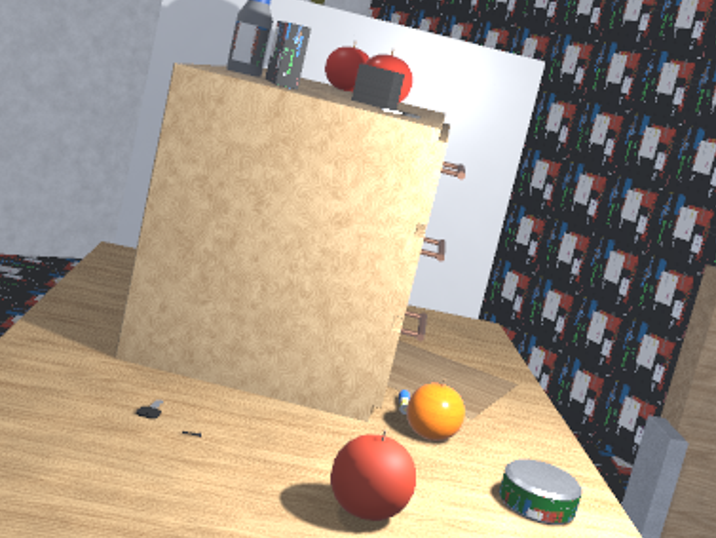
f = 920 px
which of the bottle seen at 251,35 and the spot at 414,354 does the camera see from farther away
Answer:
spot at 414,354
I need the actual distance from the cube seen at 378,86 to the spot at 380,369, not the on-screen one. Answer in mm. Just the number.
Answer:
365
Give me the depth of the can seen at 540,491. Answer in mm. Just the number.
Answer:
955
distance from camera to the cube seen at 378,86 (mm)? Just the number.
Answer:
1183
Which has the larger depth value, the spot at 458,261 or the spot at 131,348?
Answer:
spot at 458,261
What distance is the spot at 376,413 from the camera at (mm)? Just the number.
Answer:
1154
